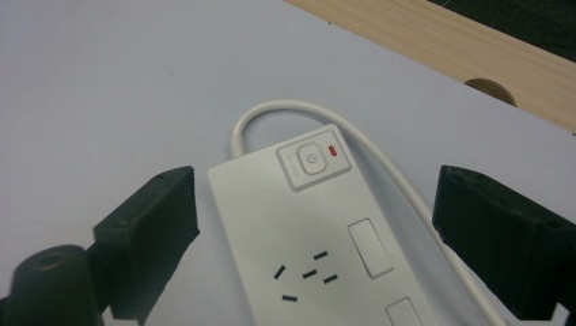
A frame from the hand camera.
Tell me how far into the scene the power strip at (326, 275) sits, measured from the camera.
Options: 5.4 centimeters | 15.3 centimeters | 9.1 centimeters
15.3 centimeters
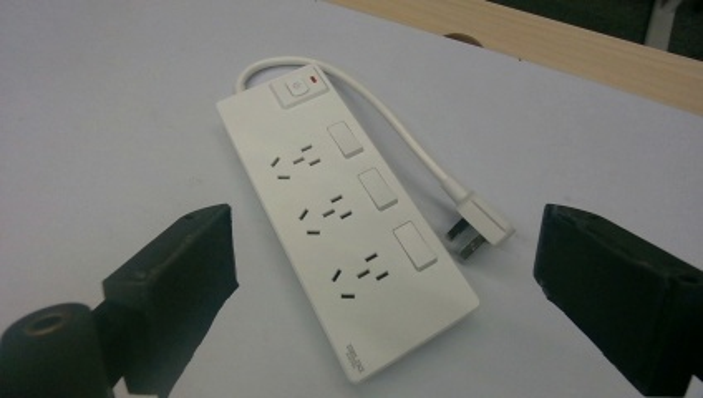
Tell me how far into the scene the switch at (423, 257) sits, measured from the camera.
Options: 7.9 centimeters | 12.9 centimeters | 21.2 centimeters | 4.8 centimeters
21.2 centimeters
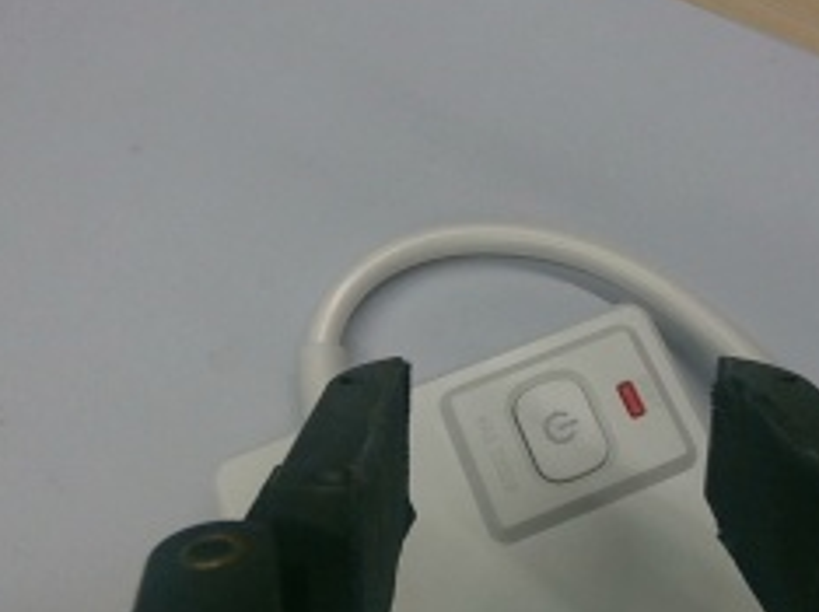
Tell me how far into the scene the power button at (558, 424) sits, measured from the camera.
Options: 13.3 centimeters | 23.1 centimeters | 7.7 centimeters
13.3 centimeters
